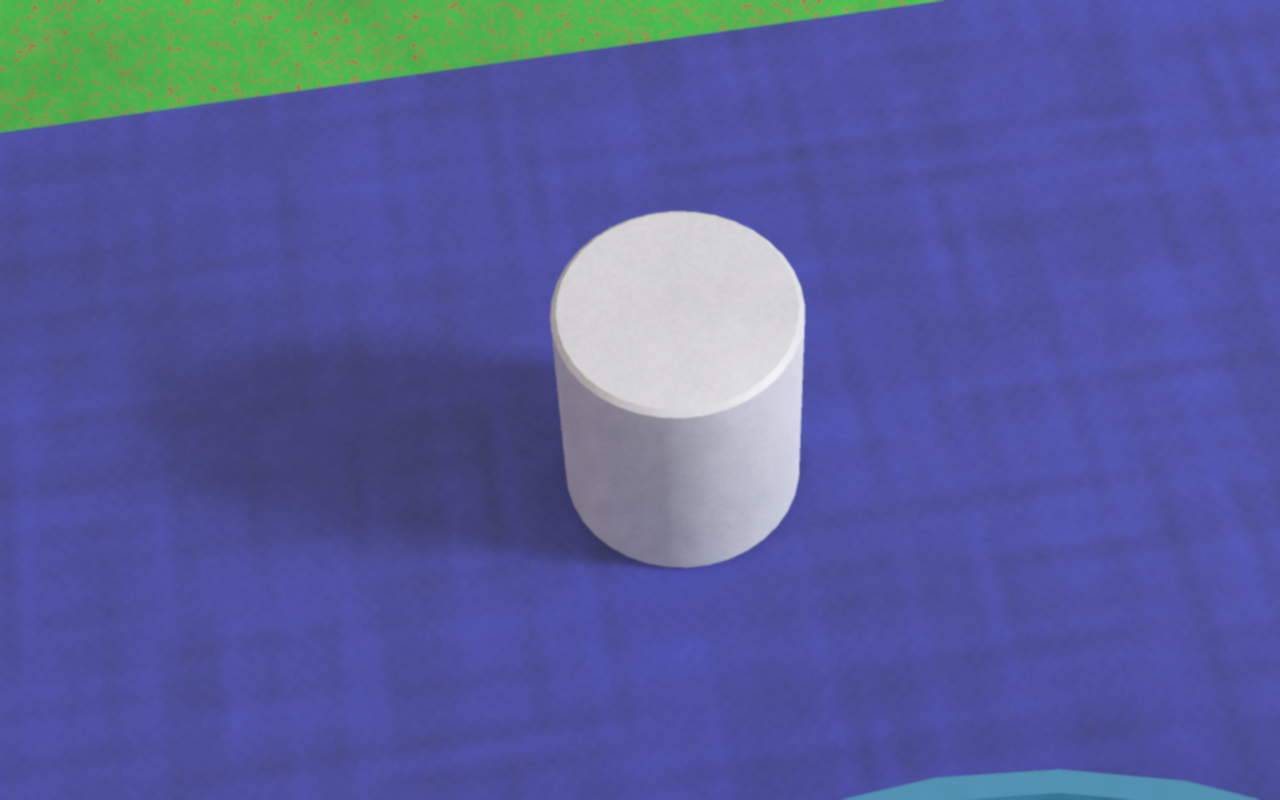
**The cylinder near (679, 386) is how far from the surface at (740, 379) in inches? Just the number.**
0.3

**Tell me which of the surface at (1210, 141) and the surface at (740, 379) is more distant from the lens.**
surface at (1210, 141)

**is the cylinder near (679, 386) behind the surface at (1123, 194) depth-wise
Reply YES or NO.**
NO

